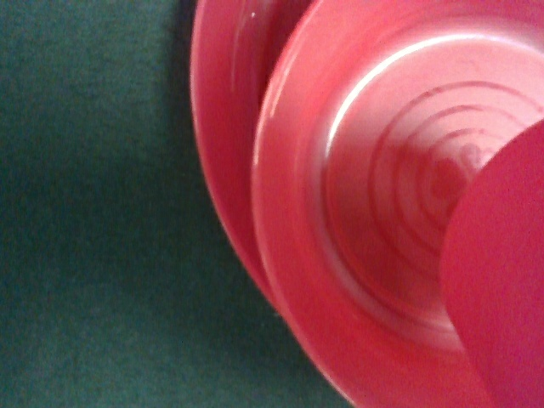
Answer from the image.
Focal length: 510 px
Which one is less deep in the scene, point 10,109 or point 304,117? -> I'd say point 304,117.
Please tell me the depth of point 463,172 as seen from the camera. (Unit: mm) -> It's about 150 millimetres away.
Distance of point 10,109 relative to point 304,117 (mm)? -> It's about 91 millimetres.
what depth is point 365,208 at
(Unit: mm) -> Roughly 151 millimetres.
Guess how far point 84,223 is from the lens. (Unit: mm) -> Close to 158 millimetres.
From this vantage point, how far off is point 379,34 (mm)? -> It's 139 millimetres away.
